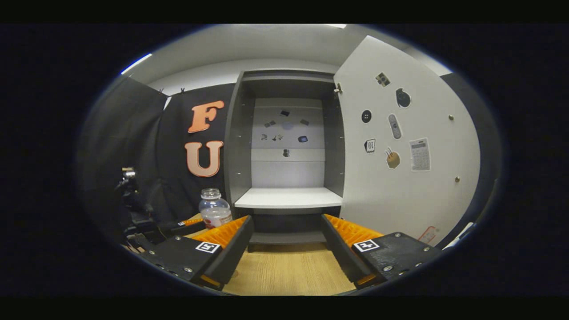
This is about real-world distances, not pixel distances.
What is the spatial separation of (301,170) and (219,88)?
3.349 ft

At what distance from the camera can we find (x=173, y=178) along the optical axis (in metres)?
0.811

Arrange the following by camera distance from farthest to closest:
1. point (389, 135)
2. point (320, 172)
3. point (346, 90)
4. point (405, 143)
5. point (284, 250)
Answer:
point (320, 172)
point (284, 250)
point (346, 90)
point (389, 135)
point (405, 143)

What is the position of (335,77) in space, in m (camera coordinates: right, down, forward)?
(0.201, -0.398, 0.446)

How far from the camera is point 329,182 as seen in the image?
637 millimetres

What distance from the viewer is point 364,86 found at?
264 millimetres

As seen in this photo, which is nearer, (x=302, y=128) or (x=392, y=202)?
(x=392, y=202)

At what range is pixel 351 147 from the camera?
0.380 m

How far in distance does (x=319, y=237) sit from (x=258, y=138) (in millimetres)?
623

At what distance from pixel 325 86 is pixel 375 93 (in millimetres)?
372

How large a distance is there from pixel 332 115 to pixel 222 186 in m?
0.870

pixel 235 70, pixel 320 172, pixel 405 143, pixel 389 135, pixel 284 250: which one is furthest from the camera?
pixel 235 70

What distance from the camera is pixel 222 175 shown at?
93.1cm

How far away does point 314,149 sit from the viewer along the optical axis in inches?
29.33

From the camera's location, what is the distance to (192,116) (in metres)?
0.882

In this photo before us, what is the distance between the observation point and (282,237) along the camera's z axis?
0.518 meters

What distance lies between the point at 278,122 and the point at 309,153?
0.255m

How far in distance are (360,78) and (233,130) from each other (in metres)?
0.435

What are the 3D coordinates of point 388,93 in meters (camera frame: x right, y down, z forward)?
(0.197, -0.153, 0.185)

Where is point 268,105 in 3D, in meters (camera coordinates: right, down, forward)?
(-0.101, -0.379, 0.744)

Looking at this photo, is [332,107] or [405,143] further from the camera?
[332,107]

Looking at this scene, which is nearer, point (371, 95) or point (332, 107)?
point (371, 95)

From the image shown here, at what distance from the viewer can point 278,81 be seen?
0.505 metres
